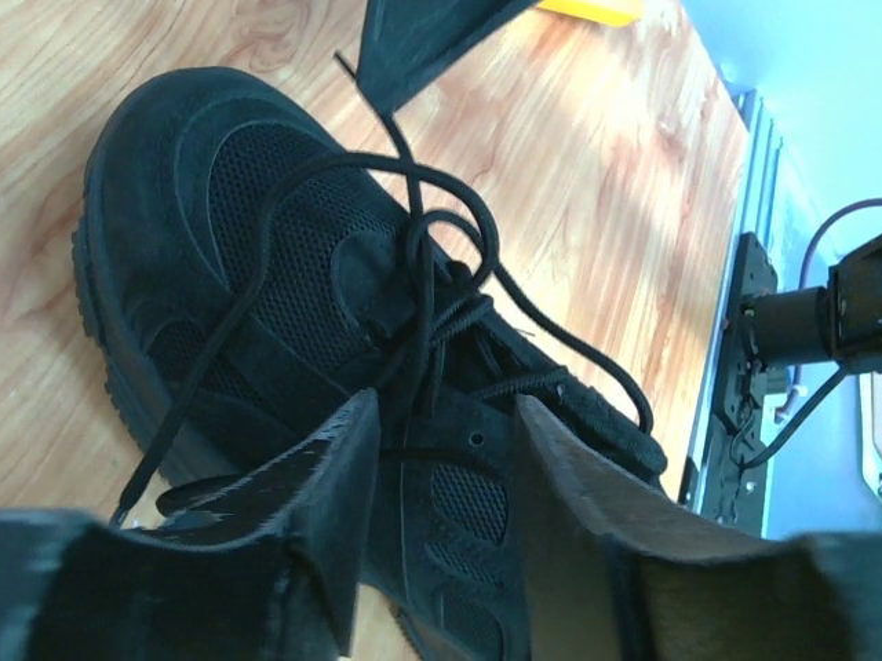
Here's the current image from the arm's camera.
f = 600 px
tcp to the shoe along the approach axis, how far
Give it in metres. No need to be exact. Digits only.
0.02
State whether the shoe appears left or right of the gripper.
left
